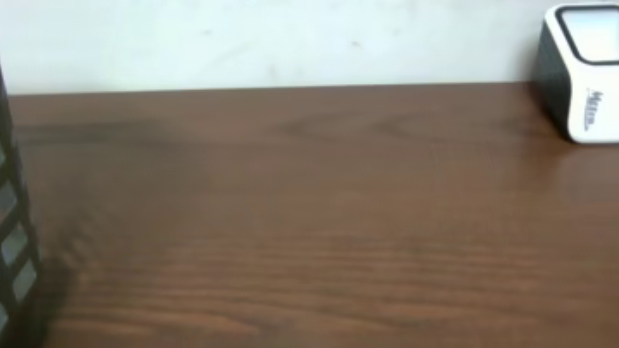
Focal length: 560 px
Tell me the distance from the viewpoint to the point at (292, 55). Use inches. 23.1 inches.
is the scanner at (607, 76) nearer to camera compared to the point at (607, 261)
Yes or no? No.
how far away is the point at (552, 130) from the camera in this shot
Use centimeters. 50.3 centimeters.
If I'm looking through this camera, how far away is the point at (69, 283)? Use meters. 0.347 meters.
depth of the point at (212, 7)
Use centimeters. 56.5 centimeters.
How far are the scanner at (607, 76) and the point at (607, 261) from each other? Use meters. 0.172 meters.
